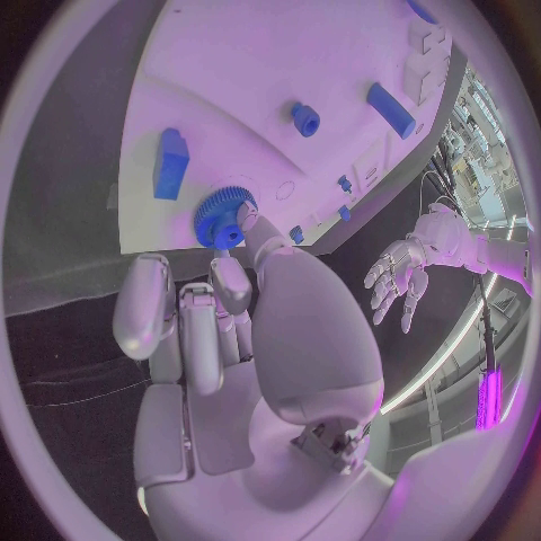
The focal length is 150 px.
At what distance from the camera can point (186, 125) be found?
60 millimetres

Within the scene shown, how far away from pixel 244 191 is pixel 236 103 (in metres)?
0.068

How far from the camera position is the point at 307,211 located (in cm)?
22.0

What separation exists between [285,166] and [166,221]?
0.108m

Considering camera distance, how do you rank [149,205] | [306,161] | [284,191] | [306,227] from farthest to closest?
[306,227] > [284,191] > [306,161] > [149,205]

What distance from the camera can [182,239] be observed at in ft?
0.431

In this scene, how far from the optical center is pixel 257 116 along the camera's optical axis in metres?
0.065

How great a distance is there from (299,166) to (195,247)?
121 mm

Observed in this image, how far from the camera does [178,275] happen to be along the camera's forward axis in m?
0.184

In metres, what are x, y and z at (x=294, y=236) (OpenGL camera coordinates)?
(0.047, 0.045, -0.245)

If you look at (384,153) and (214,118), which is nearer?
(214,118)

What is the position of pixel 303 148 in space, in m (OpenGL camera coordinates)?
(0.028, 0.074, -0.099)

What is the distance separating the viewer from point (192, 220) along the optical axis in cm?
12.2

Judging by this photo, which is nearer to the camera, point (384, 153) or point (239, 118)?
point (239, 118)

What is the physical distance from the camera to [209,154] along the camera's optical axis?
0.269ft

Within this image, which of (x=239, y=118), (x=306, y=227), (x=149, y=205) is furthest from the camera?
(x=306, y=227)

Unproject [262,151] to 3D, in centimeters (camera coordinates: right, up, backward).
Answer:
(-0.3, 7.0, -10.0)

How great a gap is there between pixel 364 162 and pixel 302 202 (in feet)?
0.334

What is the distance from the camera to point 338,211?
28.8 centimetres

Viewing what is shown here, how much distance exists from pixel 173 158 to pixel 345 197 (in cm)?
28.5

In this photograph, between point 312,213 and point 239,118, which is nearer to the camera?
point 239,118

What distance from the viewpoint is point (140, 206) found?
79mm

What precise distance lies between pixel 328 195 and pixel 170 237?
0.215 m
